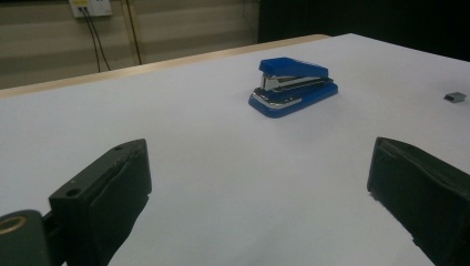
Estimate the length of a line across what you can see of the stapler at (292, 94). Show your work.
Real span ≈ 6.7 cm
Edge pixels: (288, 113), (301, 62)
Span in the image = √((301 − 288)² + (113 − 62)²) = 53 px
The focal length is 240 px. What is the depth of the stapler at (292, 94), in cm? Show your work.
Distance from the camera = focal length × real span / span in the image = 240 × 6.7 / 53 = 30.3 cm
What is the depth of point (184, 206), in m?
0.192
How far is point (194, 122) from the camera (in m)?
0.290
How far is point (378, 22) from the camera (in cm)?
89.2
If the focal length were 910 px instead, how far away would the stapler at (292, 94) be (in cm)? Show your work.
Distance from the camera = focal length × real span / span in the image = 910 × 6.7 / 53 = 115.0 cm
